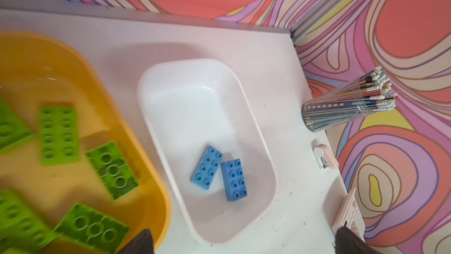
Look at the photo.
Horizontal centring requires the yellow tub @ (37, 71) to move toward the right.
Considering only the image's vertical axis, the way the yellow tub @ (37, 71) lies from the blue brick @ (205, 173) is up.
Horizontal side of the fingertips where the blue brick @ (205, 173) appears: left
